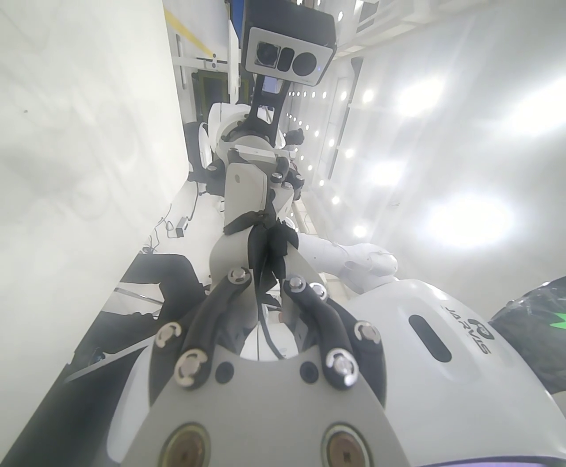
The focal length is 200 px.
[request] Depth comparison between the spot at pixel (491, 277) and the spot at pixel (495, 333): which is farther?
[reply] The spot at pixel (491, 277).
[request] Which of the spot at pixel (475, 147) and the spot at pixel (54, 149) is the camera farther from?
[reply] The spot at pixel (475, 147).
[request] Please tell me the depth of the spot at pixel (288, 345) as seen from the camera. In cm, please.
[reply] ~32.8 centimetres.
